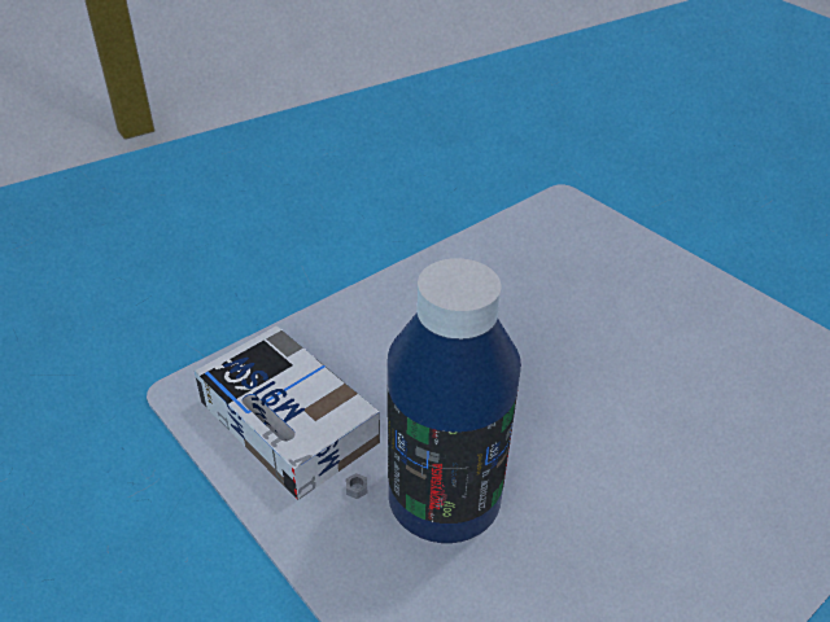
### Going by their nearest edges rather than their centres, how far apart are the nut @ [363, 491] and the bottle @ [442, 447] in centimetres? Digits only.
1.0

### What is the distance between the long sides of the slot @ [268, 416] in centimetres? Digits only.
0.8

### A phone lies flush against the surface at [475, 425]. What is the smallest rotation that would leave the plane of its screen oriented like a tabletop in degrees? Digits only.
89

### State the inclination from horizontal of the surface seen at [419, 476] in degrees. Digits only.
90

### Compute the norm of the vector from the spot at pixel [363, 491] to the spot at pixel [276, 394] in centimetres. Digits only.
6.3

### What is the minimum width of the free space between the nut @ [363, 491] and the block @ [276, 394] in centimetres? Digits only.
0.8

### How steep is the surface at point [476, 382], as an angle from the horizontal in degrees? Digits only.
62

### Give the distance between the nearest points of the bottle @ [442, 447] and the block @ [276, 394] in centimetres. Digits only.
1.7

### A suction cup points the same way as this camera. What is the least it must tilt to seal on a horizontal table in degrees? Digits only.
49

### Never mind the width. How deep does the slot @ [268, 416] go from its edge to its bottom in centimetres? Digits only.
1.4

